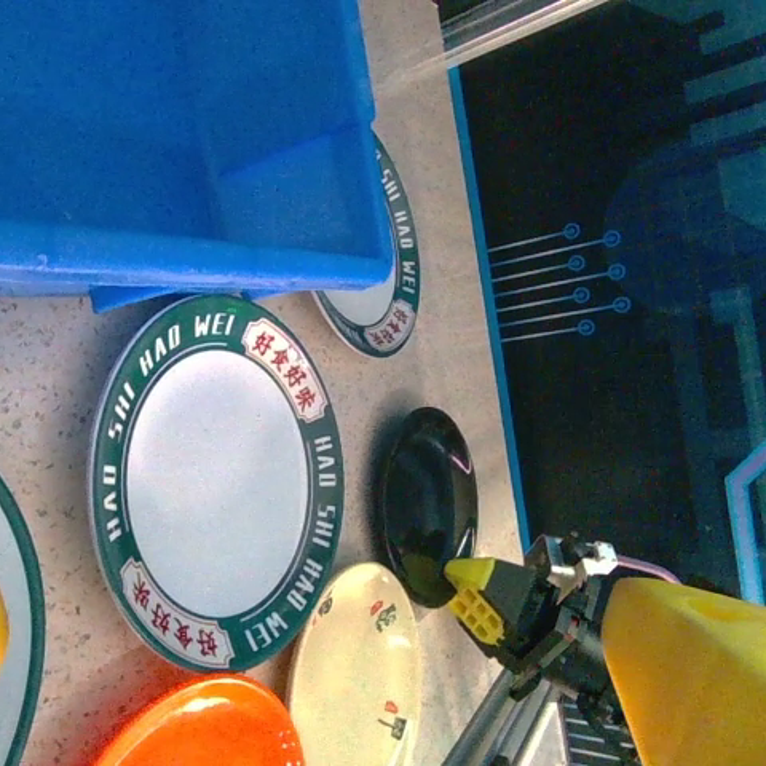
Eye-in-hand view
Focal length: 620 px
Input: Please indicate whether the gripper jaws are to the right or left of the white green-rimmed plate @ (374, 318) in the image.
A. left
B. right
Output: A
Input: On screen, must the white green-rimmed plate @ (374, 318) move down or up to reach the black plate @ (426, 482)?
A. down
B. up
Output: A
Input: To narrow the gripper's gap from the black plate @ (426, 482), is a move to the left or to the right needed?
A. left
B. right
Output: B
